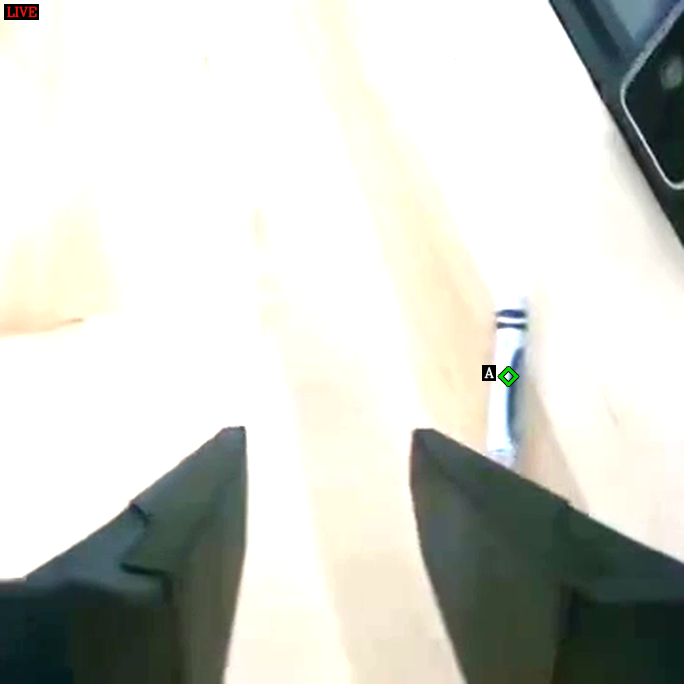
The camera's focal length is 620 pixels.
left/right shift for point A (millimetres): right: 58
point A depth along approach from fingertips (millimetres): 70
